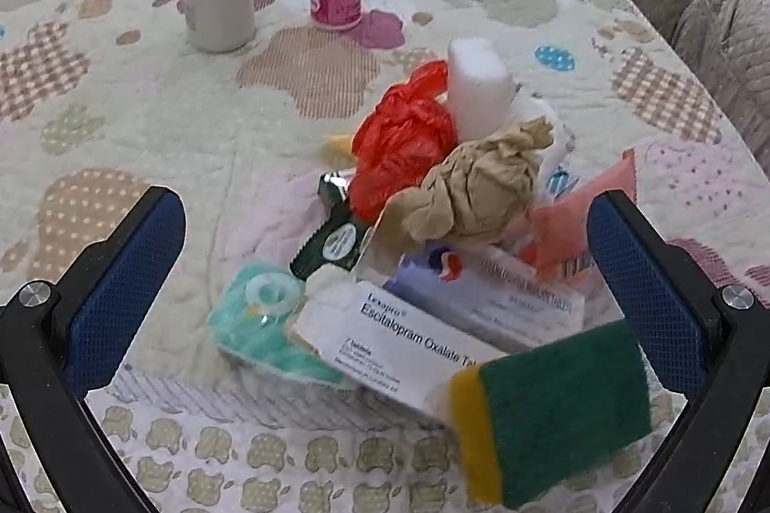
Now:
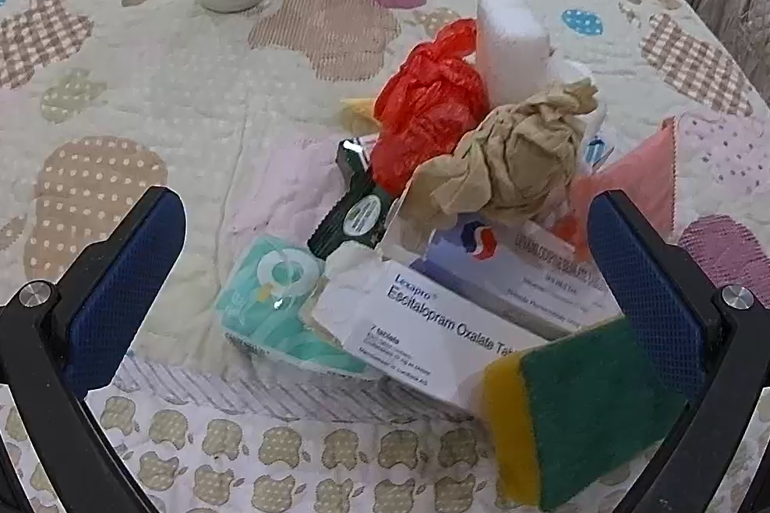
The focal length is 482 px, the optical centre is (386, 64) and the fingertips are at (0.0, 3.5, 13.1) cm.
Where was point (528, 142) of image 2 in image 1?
[486, 175]
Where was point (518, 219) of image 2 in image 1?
[481, 245]
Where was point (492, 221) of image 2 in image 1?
[457, 247]
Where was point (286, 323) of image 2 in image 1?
[271, 339]
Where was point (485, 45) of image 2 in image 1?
[453, 86]
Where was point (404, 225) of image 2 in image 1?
[377, 251]
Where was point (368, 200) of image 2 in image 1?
[345, 228]
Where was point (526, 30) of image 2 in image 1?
[490, 72]
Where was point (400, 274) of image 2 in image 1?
[372, 294]
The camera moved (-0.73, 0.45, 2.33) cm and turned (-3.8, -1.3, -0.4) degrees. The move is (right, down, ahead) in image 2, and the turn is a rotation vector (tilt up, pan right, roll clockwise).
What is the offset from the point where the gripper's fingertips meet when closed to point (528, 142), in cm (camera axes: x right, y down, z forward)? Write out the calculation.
Same point in image 1: (486, 175)
Lens distortion: small
With the camera's turn undone = (486, 175) rotated by (3.8, 1.3, 0.4) degrees = (495, 143)
Shift in x = 495 - 528 = -33 px
Pixels from centre = 495 - 386 = 109 px
Depth = (focal length * move right - pixels from centre * move ahead) / shift = (482 * (-0.73) - 109 * 2.33) / (-33) = (-351.86 - 253.97) / (-33) = -605.83 / (-33) = 18.4 cm
Right of the camera ~ 5.6 cm
Down from the camera ~ 3.1 cm
Offset = (right, down, depth) - fingertips = (5.6, 3.1, 18.4) - (0.0, 3.5, 13.1) = (5.6, -0.4, 5.3) cm
If I closed now, would that point be between the fingertips? no
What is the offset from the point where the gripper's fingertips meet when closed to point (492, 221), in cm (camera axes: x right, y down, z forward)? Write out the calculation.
Same point in image 1: (457, 247)
Lens distortion: small
With the camera's turn undone = (457, 247) rotated by (3.8, 1.3, 0.4) degrees = (465, 212)
Shift in x = 465 - 492 = -27 px
Pixels from centre = 465 - 386 = 79 px
Depth = (focal length * move right - pixels from centre * move ahead) / shift = (482 * (-0.73) - 79 * 2.33) / (-27) = (-351.86 - 184.07) / (-27) = -535.93 / (-27) = 19.8 cm
Right of the camera ~ 4.6 cm
Down from the camera ~ 6.9 cm
Offset = (right, down, depth) - fingertips = (4.6, 6.9, 19.8) - (0.0, 3.5, 13.1) = (4.6, 3.4, 6.7) cm
If I closed now, would that point be between the fingertips? no
